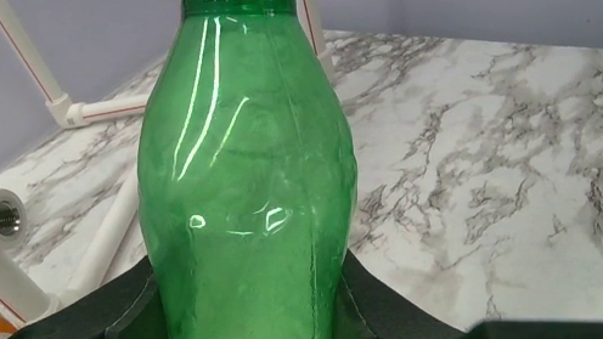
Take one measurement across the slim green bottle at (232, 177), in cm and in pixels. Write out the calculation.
Real span ≈ 4.7 cm
Edge pixels: (139, 177), (356, 177)
Span in the image = 356 - 139 = 217 px
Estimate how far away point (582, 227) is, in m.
0.361
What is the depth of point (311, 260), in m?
0.099
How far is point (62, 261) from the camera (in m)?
0.478
